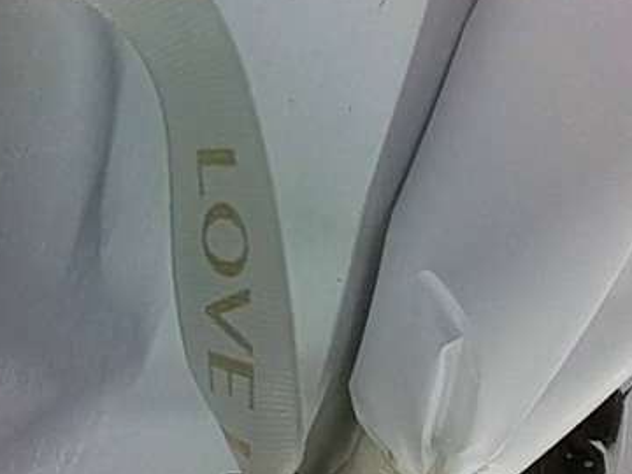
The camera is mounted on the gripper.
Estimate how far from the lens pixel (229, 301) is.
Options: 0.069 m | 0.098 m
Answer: 0.098 m
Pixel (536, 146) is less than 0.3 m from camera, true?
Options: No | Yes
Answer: Yes
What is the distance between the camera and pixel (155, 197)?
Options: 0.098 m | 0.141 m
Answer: 0.098 m
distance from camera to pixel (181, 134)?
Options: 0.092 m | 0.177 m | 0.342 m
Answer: 0.092 m
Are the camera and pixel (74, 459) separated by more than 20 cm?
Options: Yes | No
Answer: No
